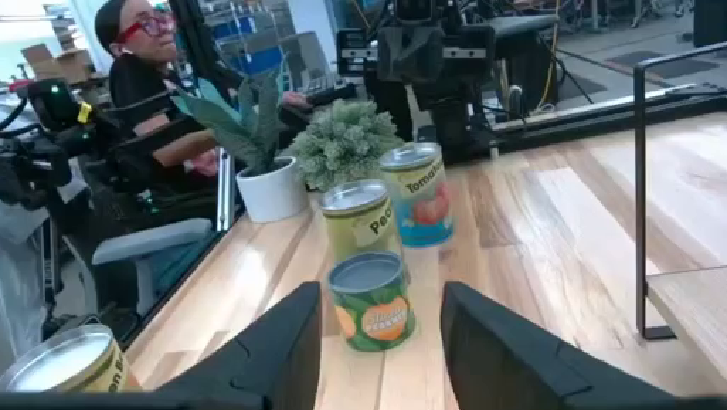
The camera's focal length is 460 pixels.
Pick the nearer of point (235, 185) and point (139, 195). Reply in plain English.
Should be point (235, 185).
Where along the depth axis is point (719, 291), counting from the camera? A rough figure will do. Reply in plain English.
Close to 0.27 m.
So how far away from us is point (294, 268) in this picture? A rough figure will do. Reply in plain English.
The camera is 0.53 m from point (294, 268).
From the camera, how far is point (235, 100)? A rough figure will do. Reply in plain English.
Looks like 0.78 m.
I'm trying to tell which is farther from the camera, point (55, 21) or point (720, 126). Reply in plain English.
It's point (55, 21).
